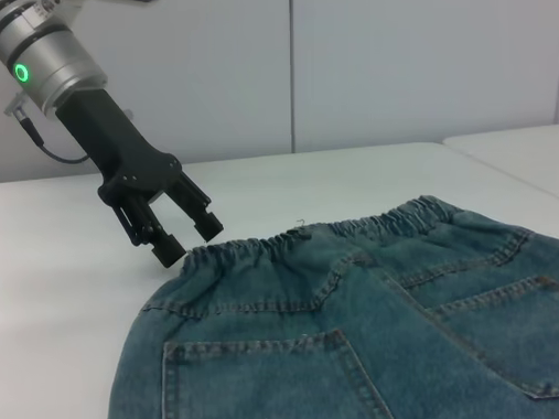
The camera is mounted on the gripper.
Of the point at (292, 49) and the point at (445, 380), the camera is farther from the point at (292, 49).
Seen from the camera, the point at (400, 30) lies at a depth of 32.8 in.
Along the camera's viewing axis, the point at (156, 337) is 17.0 in out.
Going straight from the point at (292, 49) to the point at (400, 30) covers 5.5 in.
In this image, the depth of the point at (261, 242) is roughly 21.8 in.
